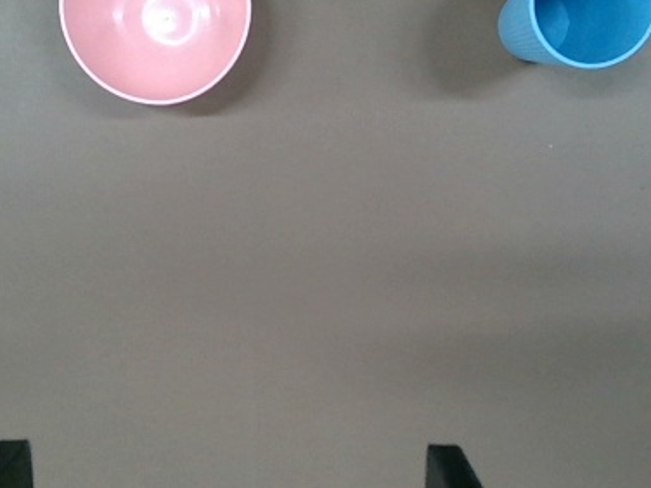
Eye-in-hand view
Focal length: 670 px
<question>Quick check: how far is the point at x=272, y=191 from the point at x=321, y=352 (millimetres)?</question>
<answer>Approximately 140 millimetres.</answer>
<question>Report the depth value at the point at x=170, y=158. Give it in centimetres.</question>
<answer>Approximately 52.6 centimetres.</answer>
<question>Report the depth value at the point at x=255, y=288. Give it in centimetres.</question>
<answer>Approximately 54.9 centimetres.</answer>
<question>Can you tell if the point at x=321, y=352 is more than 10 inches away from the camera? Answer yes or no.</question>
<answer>Yes.</answer>
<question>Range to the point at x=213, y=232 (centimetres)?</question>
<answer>Approximately 53.9 centimetres.</answer>
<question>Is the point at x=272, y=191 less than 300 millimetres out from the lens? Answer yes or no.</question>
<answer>No.</answer>
